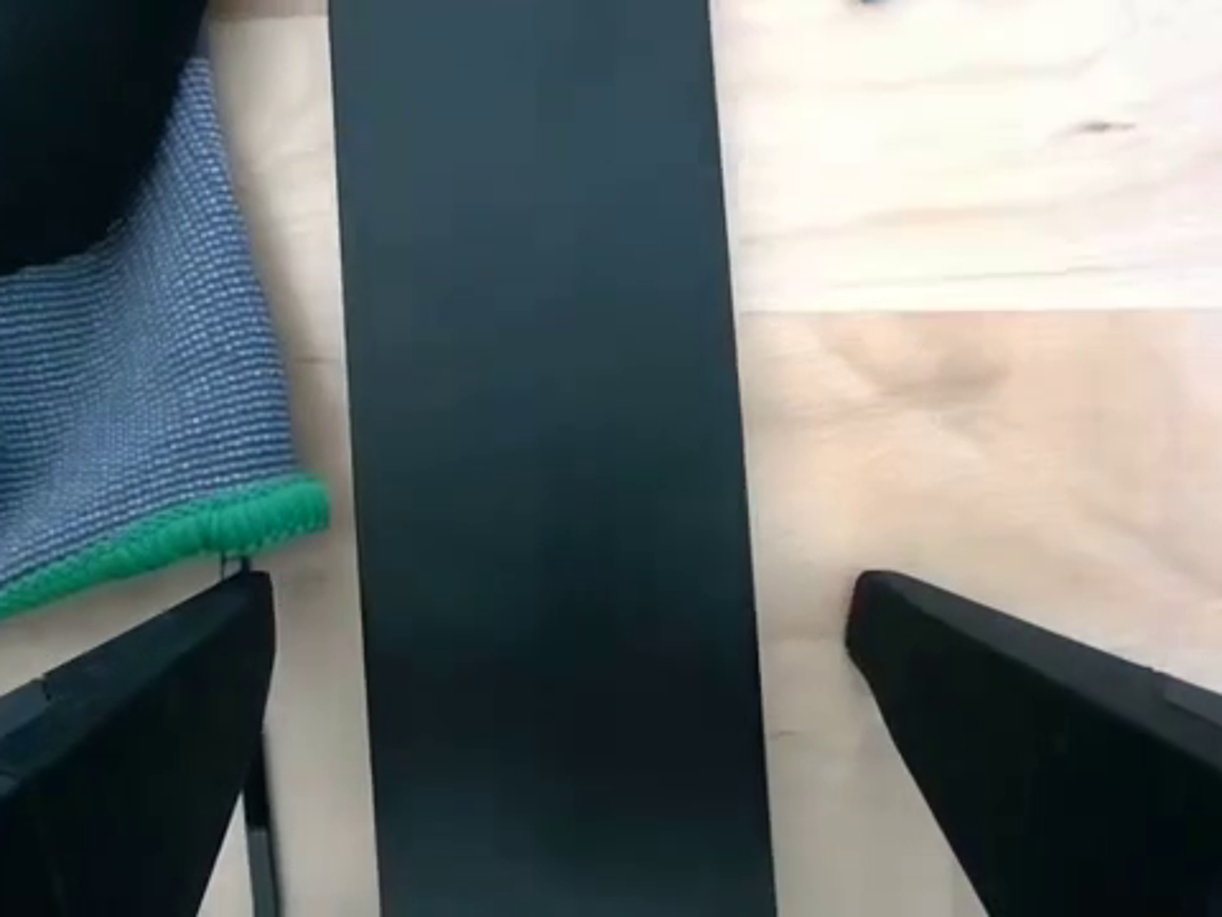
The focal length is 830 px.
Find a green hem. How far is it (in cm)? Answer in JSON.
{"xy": [235, 523], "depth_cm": 10.1}
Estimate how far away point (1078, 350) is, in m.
0.107
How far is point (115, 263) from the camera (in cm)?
10.8
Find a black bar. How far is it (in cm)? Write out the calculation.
Pixel: (558, 587)
Edge pixels: (354, 470), (740, 446)
Size in the image = √((740 − 354)² + (470 − 446)²) = 387 px
Real size ≈ 5.2 cm
Distance = focal length × real size ÷ size in the image = 830 × 5.2 ÷ 387 = 11.2 cm
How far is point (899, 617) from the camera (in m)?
0.095
